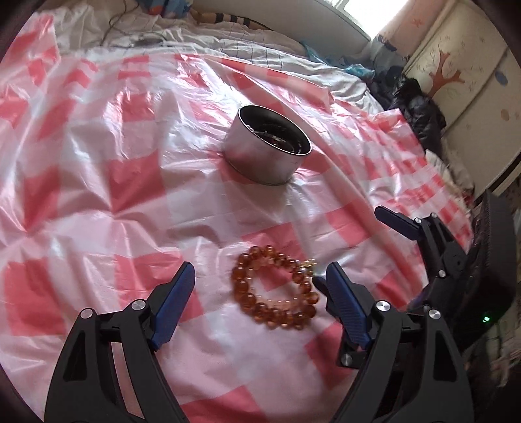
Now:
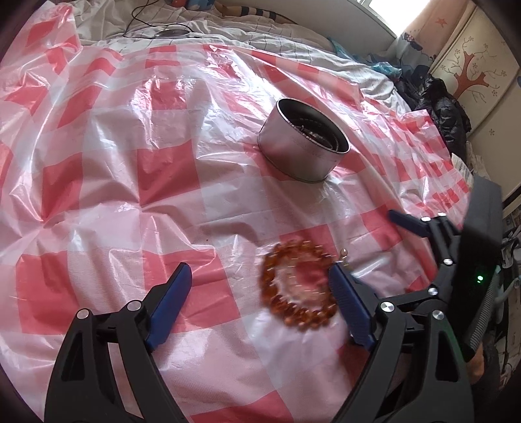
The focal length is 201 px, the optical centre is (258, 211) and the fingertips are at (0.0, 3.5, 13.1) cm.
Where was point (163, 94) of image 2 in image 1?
[133, 106]
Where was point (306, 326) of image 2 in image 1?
[275, 324]
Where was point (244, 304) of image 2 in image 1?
[207, 302]
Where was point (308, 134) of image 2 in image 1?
[271, 138]
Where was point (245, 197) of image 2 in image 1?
[207, 201]
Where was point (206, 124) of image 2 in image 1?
[171, 134]
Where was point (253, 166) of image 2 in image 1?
[216, 172]
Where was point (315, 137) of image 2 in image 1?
[278, 141]
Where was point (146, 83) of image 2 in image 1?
[117, 95]
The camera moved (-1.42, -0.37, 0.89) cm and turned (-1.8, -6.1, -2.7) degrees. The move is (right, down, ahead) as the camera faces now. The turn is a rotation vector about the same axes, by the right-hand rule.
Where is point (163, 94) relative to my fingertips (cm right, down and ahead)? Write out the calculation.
Match in image 1: (133, 106)
Lens distortion: too large to triangulate
Estimated depth: about 18.8 cm
Right of the camera: about -11.3 cm
Down from the camera: about -13.9 cm
Offset = (right, down, depth) - fingertips = (-11.3, -13.9, 18.8) - (0.0, 3.5, 13.1) = (-11.3, -17.4, 5.7) cm
Between the fingers? no
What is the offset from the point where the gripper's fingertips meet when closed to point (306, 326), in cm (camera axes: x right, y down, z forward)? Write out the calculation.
Match in image 1: (275, 324)
Lens distortion: too large to triangulate
Estimated depth: about 12.5 cm
Right of the camera: about 3.5 cm
Down from the camera: about 8.3 cm
Offset = (right, down, depth) - fingertips = (3.5, 8.3, 12.5) - (0.0, 3.5, 13.1) = (3.5, 4.8, -0.6) cm
Between the fingers? no
